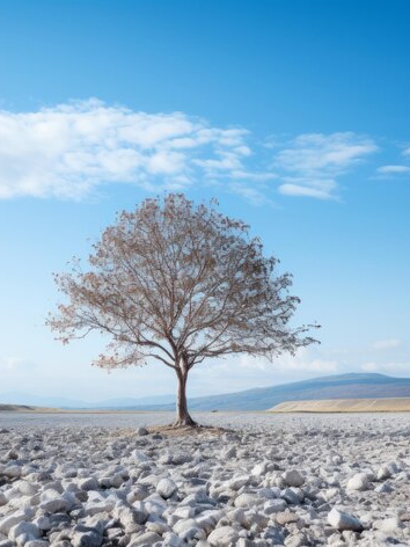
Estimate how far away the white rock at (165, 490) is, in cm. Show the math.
Edges: (155, 488), (177, 488)
Real size: about 27.9 cm
Size in the image = 177 - 155 = 22 px
Focal length: about 600 px
Distance from the camera = focal length * real size / size in the image = 600 * 27.9 / 22 = 760.9 cm
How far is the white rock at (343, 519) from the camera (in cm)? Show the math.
Edges: (327, 513), (363, 529)
Real size: about 38.6 cm
Size in the image = sqrt((363 - 327)^2 + (529 - 513)^2) = 39 px
Distance from the camera = focal length * real size / size in the image = 600 * 38.6 / 39 = 593.8 cm
